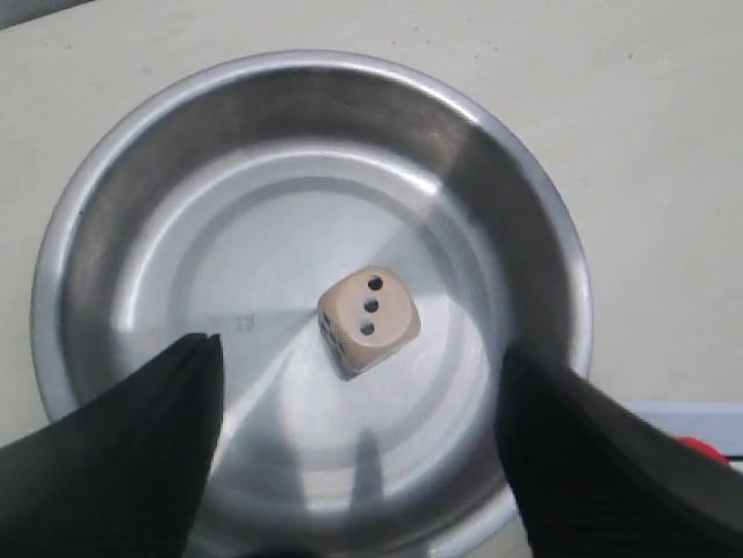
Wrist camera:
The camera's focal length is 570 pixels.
1. Looking at the gripper camera image, is the die wider than 9.2 centimetres?
A: No
B: Yes
A: No
2. Could you work out how the die at (367,313) must move to reach the round metal bowl at (280,173), in terms of the camera's left/right, up/down and forward/back?
A: left: 4 centimetres, down: 6 centimetres, forward: 5 centimetres
B: left: 4 centimetres, up: 6 centimetres, forward: 5 centimetres
C: right: 4 centimetres, up: 6 centimetres, forward: 5 centimetres
D: right: 4 centimetres, down: 6 centimetres, forward: 5 centimetres
B: left: 4 centimetres, up: 6 centimetres, forward: 5 centimetres
